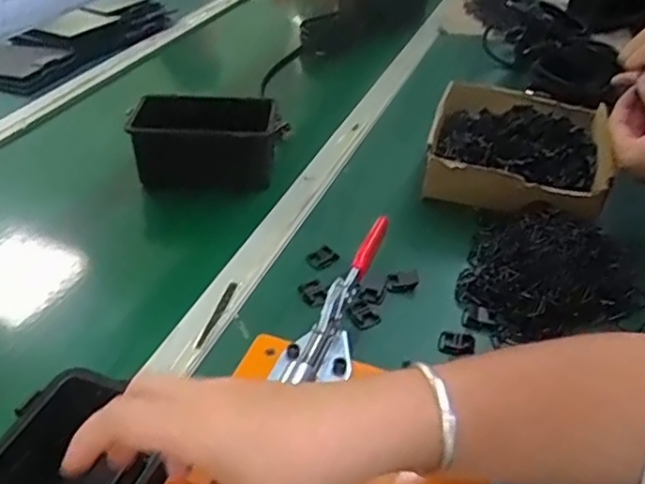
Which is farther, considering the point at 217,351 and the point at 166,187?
the point at 166,187

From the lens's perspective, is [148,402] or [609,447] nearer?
[148,402]

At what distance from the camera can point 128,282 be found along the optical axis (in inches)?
68.12

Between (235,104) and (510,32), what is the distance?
1.994 feet

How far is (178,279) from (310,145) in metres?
0.547

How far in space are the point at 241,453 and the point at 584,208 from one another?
0.537 metres

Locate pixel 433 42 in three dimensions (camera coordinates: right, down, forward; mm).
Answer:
(191, -343, 1073)

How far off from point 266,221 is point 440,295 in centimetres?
20.4

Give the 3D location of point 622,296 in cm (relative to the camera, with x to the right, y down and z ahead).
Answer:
(29.4, 5.4, 61.2)

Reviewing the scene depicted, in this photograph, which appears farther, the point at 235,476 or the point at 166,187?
the point at 166,187

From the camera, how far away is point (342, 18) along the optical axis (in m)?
1.287

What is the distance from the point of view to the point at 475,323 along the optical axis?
0.581 m

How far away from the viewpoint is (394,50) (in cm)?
119.0

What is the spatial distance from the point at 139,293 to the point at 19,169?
1.518 ft

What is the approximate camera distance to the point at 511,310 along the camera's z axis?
580mm

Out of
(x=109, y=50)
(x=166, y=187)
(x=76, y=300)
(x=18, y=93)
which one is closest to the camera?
(x=166, y=187)

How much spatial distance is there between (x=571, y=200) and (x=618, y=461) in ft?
1.325

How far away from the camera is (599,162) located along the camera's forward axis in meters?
0.735

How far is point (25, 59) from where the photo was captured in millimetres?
941

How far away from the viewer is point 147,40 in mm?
1043

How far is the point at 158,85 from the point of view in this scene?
6.140 ft

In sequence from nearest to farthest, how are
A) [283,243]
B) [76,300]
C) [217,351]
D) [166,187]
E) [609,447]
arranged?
1. [609,447]
2. [217,351]
3. [283,243]
4. [166,187]
5. [76,300]

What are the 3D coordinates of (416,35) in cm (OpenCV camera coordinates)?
(16.6, -36.4, 109.7)
